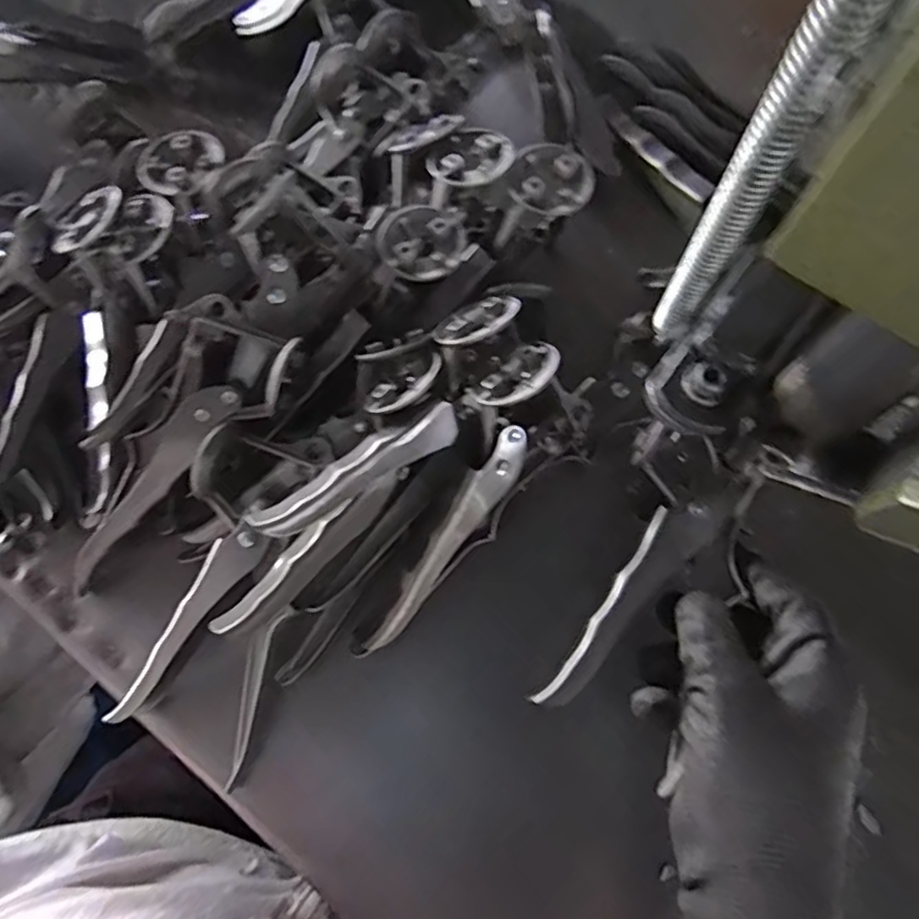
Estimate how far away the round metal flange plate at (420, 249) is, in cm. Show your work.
Endpoints: (374, 244), (466, 244)
Actual span: about 4.8 cm
Apparent span = 466 - 374 = 92 px
Focal length: about 650 px
Depth = focal length * actual span / apparent span = 650 * 4.8 / 92 = 33.9 cm
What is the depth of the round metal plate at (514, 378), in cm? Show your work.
Endpoints: (482, 406), (552, 345)
Actual span: about 4.5 cm
Apparent span = sqrt((552 - 482)^2 + (406 - 345)^2) = 93 px
Depth = focal length * actual span / apparent span = 650 * 4.5 / 93 = 31.5 cm
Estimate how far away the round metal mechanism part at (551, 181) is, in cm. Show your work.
Endpoints: (506, 181), (595, 181)
Actual span: about 4.8 cm
Apparent span = 595 - 506 = 89 px
Depth = focal length * actual span / apparent span = 650 * 4.8 / 89 = 35.1 cm
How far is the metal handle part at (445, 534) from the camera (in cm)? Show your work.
Endpoints: (526, 431), (358, 653)
Actual span: about 14.1 cm
Apparent span = sqrt((526 - 358)^2 + (653 - 431)^2) = 278 px
Depth = focal length * actual span / apparent span = 650 * 14.1 / 278 = 33.0 cm
